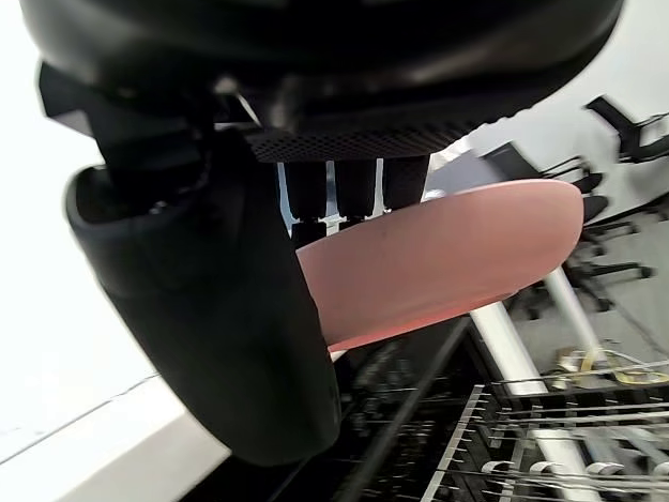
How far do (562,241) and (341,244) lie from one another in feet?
0.239

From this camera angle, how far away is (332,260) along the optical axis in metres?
0.088

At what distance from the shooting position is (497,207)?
9.5cm

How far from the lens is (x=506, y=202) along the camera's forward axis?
9.5 cm

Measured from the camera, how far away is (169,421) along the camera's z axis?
190 mm

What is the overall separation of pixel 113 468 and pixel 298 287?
7.04 inches

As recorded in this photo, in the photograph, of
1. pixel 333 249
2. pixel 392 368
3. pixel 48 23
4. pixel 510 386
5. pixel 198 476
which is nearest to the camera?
pixel 48 23

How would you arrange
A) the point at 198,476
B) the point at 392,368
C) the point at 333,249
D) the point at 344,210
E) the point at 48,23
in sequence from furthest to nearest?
the point at 392,368, the point at 198,476, the point at 344,210, the point at 333,249, the point at 48,23

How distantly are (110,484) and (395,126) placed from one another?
21.5 cm

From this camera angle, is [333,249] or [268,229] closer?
[268,229]

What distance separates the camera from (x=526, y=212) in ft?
0.316

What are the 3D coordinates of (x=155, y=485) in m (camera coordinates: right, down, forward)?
(-0.097, 0.127, 0.174)

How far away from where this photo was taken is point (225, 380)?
0.221 ft

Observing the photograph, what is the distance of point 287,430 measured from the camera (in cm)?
8.2

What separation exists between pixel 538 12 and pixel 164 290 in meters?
0.066

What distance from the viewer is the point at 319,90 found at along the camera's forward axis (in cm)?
4.8

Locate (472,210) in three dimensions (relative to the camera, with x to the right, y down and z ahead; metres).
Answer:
(0.040, -0.012, 0.093)

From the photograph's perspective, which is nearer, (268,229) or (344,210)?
(268,229)

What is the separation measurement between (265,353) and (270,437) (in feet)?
0.101

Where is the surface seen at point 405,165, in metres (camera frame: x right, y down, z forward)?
(0.025, -0.030, 0.115)

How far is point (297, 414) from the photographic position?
0.080m

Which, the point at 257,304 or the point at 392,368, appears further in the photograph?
the point at 392,368

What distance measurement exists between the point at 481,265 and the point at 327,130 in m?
0.060
